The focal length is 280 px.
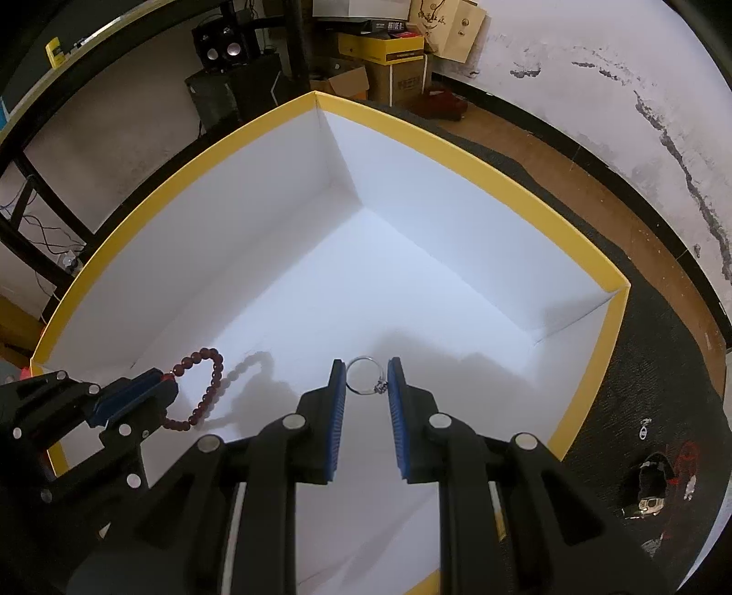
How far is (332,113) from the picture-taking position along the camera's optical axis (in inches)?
6.78

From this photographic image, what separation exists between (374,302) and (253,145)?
14.6cm

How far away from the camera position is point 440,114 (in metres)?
1.038

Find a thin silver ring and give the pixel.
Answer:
(364, 375)

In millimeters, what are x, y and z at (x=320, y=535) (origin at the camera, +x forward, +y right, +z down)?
(140, -32, 163)

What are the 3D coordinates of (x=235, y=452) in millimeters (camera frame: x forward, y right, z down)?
(69, -40, 46)

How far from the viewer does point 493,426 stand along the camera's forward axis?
0.169 meters

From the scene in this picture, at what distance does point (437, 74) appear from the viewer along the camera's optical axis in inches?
44.28

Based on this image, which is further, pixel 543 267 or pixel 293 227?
pixel 293 227

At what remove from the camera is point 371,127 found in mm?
161

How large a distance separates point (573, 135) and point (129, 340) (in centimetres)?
159.7

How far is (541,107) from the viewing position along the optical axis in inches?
35.42

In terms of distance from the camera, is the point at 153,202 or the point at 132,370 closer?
the point at 153,202

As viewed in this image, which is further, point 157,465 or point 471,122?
point 471,122

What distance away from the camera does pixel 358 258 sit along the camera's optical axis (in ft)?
0.739

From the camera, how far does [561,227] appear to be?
0.112m

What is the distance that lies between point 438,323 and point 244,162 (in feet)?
0.598

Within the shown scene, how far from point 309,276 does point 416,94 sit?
1.280 m
